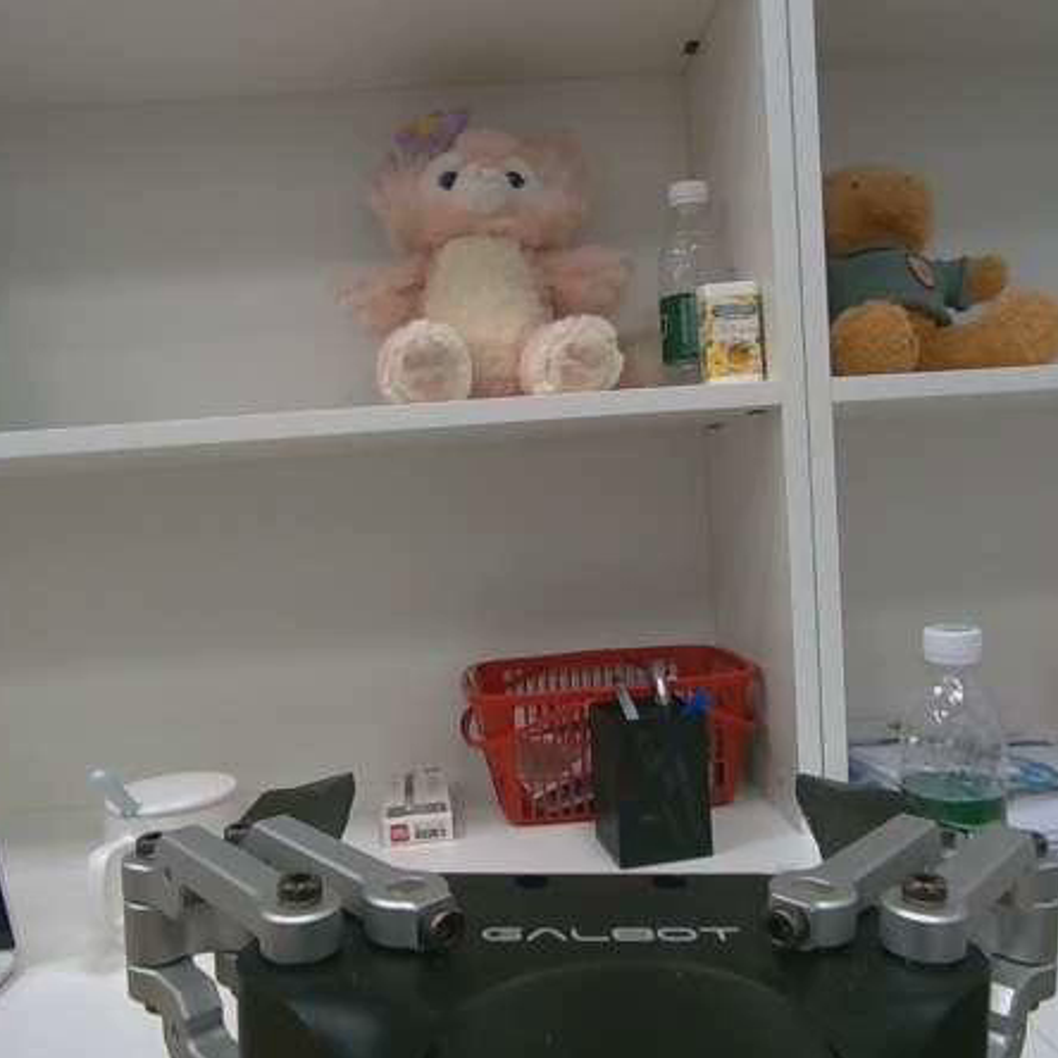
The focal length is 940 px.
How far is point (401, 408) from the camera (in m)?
0.67
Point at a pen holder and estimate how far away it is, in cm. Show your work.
Pixel: (651, 778)
Endpoints: (592, 769), (711, 769)
Size in pixels = 711 − 592 = 119 px
Physical size ≈ 8.9 cm
Distance from the camera = focal length × physical size ÷ size in pixels = 940 × 8.9 ÷ 119 = 70.3 cm
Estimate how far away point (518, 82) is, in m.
0.88
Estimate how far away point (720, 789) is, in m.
0.79
